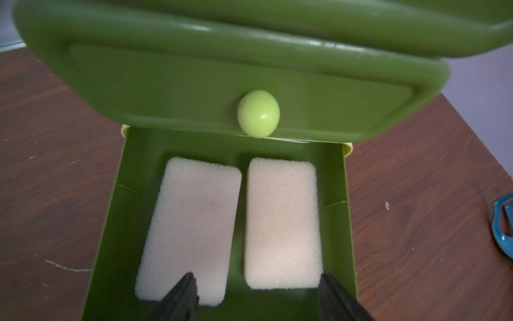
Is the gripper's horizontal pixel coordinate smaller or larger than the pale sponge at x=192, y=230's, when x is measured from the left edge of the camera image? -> larger
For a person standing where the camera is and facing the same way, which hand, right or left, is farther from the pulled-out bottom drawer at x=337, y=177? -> left
